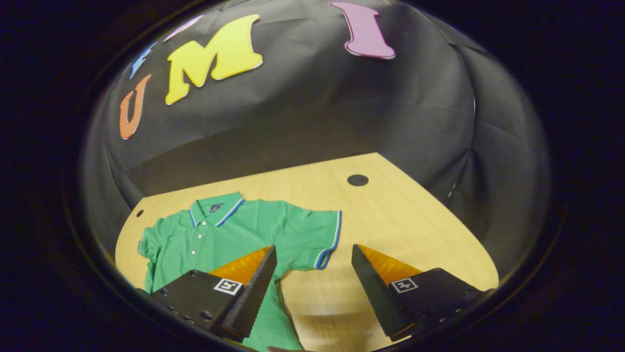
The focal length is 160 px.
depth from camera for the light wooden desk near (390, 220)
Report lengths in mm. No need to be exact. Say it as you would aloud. two hundred fifty-two millimetres
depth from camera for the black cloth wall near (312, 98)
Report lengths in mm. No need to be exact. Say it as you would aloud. three hundred thirty-one millimetres
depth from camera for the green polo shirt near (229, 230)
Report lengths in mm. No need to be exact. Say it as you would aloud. two hundred sixty-three millimetres
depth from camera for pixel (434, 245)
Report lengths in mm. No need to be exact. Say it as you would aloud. one hundred eighty-one millimetres
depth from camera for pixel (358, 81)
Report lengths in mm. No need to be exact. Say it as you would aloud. three hundred five millimetres
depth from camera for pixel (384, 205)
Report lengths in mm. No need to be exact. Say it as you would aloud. two hundred eighty-five millimetres
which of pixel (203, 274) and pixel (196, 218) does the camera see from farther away pixel (196, 218)
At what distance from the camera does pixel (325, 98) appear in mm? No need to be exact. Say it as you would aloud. three hundred thirty-three millimetres
